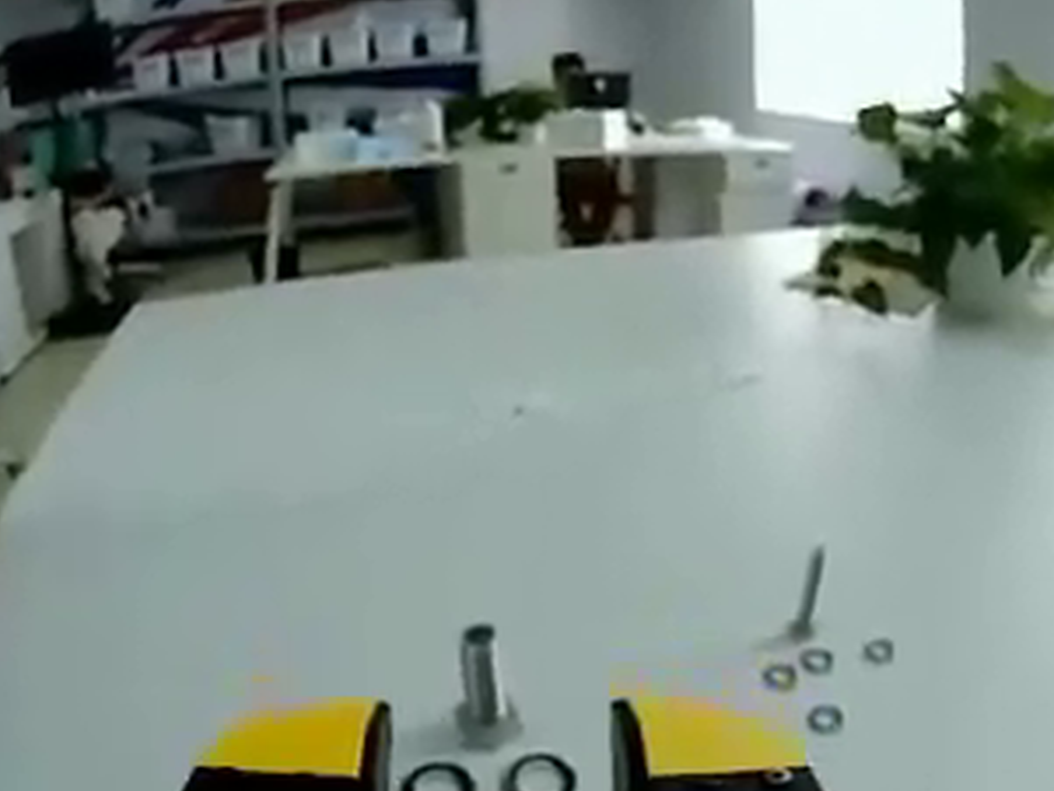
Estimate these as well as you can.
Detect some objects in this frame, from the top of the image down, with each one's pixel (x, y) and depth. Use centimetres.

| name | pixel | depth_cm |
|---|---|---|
| white storage bin | [446, 36] | 487.9 |
| white storage bin | [348, 43] | 472.4 |
| white storage bin | [239, 61] | 460.6 |

